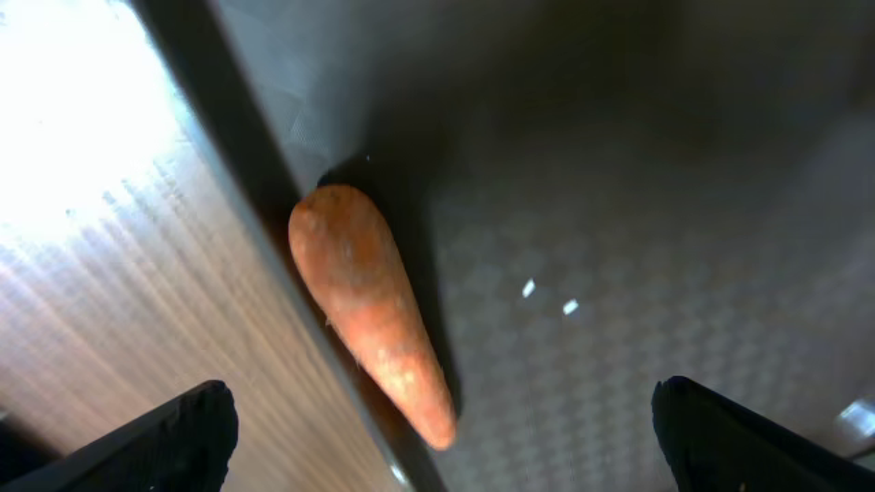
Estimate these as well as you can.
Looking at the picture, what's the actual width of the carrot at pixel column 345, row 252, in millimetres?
around 25 millimetres
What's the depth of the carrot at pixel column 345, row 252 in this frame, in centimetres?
around 11.7 centimetres
